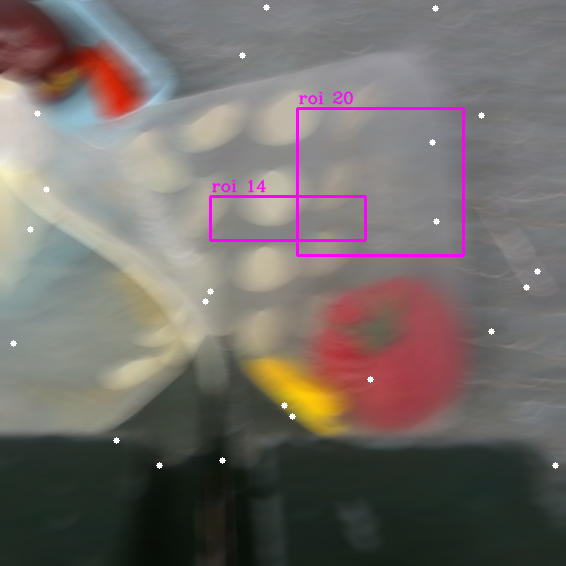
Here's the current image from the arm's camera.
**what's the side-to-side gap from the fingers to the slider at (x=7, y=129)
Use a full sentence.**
The arm's lateral step to align the jaws with the slider at (x=7, y=129) is 4.4 centimetres to the left.

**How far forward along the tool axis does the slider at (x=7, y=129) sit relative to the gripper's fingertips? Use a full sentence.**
The axial distance from the jaws to the slider at (x=7, y=129) is 1.3 centimetres.

